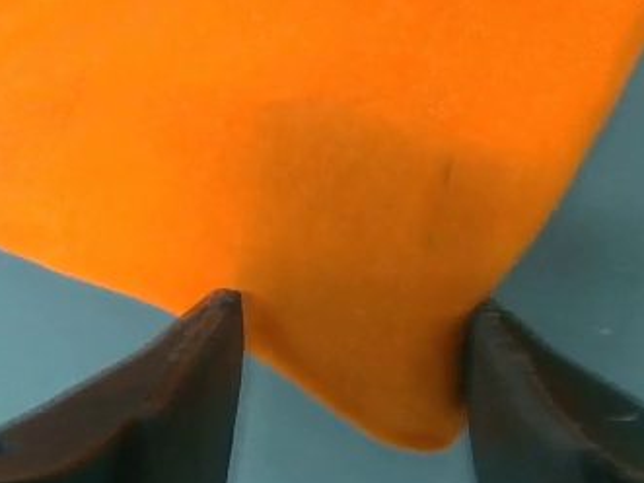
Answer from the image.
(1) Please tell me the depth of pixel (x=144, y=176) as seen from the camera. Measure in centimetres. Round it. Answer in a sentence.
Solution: Along the camera's viewing axis, pixel (x=144, y=176) is 16 centimetres out.
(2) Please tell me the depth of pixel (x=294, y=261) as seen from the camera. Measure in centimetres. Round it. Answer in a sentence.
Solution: Along the camera's viewing axis, pixel (x=294, y=261) is 15 centimetres out.
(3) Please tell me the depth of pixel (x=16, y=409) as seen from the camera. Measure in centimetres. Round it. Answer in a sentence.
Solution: Along the camera's viewing axis, pixel (x=16, y=409) is 21 centimetres out.
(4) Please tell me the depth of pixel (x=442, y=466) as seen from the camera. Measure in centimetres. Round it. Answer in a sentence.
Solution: Along the camera's viewing axis, pixel (x=442, y=466) is 16 centimetres out.
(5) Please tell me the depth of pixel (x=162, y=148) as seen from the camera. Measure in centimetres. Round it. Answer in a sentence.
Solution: Along the camera's viewing axis, pixel (x=162, y=148) is 15 centimetres out.
